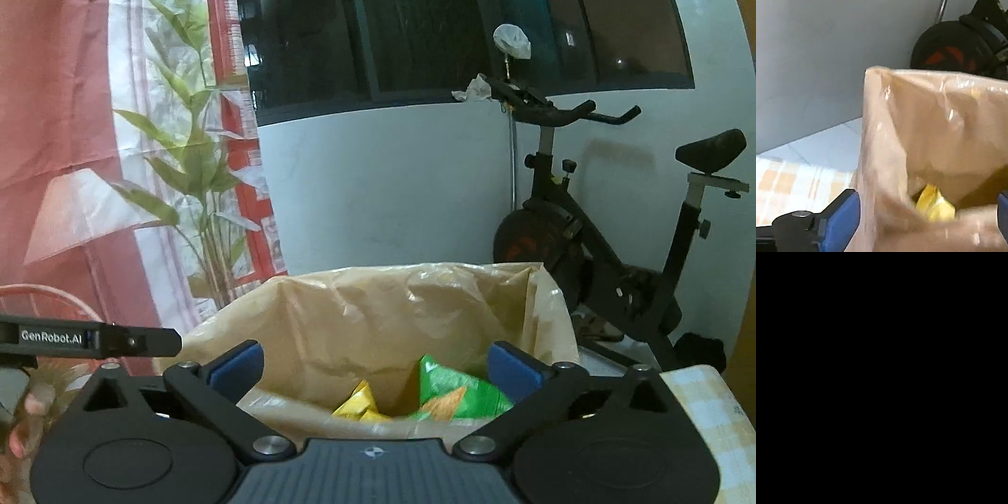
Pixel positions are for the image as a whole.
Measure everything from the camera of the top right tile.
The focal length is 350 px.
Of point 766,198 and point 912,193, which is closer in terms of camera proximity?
point 912,193

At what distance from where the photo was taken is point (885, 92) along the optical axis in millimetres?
346

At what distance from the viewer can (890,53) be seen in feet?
5.115

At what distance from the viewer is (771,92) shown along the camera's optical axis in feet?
3.937

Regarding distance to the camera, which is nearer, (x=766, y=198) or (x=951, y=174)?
(x=951, y=174)

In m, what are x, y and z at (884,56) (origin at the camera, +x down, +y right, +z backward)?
(-0.302, 0.009, -1.541)

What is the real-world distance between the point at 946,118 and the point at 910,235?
207 millimetres

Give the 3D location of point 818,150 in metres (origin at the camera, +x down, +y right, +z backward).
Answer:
(0.100, -0.254, -1.403)

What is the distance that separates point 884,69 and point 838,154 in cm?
108.4

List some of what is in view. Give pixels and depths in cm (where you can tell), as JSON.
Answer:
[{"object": "black exercise bike", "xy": [1006, 19], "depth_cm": 123.5}, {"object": "cardboard box", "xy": [983, 124], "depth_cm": 37.9}, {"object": "yellow snack packet", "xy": [933, 205]}]

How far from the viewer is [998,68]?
130.5 centimetres

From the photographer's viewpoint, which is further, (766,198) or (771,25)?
(771,25)

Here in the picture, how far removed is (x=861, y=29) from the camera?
1371 mm

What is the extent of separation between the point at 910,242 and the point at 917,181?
0.741 feet

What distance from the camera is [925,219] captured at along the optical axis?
0.181m

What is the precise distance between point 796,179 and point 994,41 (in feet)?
3.318

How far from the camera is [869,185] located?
21.3cm

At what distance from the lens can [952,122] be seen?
376 mm
